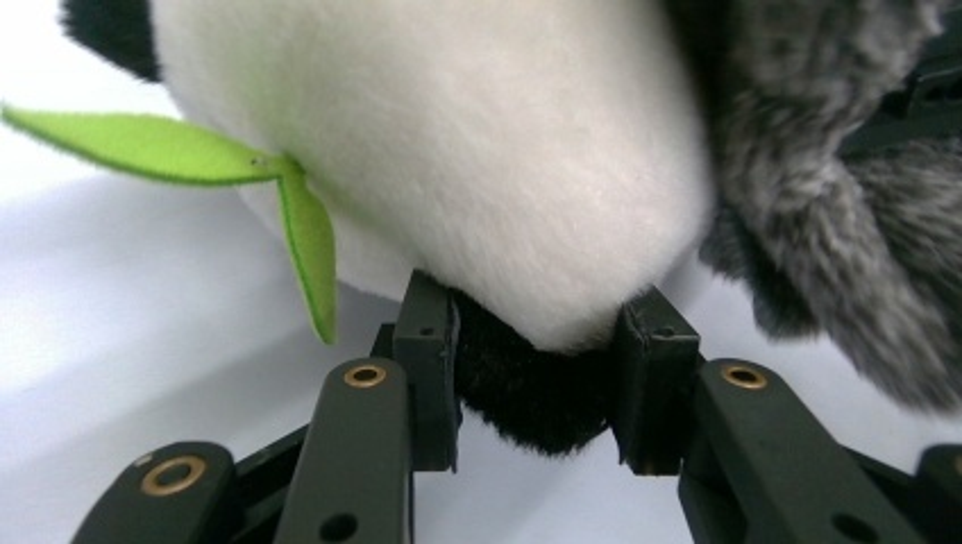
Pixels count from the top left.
Direction in the image for moving the white fur to the small green felt leaf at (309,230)? Answer up or down.
Answer:
Down.
In this image, would the plush panda be right or left of the small green felt leaf?
Answer:
Right.
I need the image direction: is the small green felt leaf up or down from the plush panda in this shot?
Answer:
Down.
Answer right or left: where is the small green tag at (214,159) relative to the white fur in the photo?
Answer:
Left.
